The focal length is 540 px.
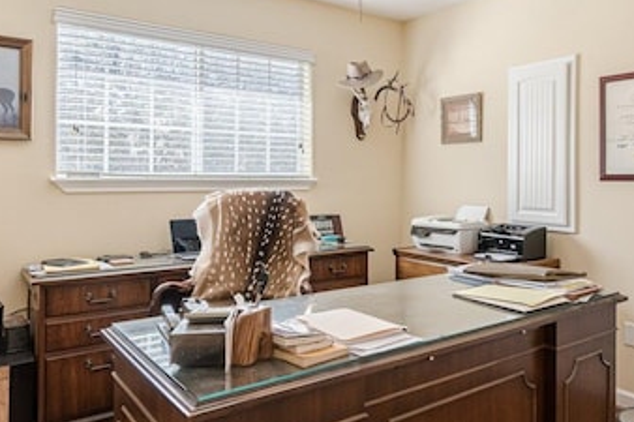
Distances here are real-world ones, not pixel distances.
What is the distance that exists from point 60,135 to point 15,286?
0.84m

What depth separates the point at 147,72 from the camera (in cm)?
356

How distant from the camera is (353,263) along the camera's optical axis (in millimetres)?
3877

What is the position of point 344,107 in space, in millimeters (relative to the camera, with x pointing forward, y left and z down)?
(4293, -239, -824)

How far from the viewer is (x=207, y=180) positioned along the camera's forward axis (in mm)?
3770

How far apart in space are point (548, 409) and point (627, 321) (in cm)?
135

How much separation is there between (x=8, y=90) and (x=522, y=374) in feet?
9.60

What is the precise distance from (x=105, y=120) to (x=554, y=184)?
9.07 ft

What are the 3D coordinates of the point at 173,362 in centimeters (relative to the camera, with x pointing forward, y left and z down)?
(144, 33, 37)

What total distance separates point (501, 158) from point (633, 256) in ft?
3.75

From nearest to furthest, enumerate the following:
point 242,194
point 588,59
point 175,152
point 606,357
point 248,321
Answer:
1. point 248,321
2. point 606,357
3. point 242,194
4. point 588,59
5. point 175,152

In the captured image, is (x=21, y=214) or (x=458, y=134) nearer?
(x=21, y=214)

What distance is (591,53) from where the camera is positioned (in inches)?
119

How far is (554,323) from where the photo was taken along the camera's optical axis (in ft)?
6.18

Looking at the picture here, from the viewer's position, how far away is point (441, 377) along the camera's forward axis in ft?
5.44

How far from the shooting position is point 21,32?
318cm

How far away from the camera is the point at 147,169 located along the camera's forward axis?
11.8ft

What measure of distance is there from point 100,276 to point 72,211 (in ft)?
1.96

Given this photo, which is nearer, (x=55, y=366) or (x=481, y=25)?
(x=55, y=366)

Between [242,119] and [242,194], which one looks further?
[242,119]

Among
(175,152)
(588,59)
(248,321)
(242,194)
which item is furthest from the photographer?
(175,152)

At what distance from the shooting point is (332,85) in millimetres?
4234

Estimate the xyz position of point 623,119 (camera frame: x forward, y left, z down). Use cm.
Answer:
(286, -176, -53)
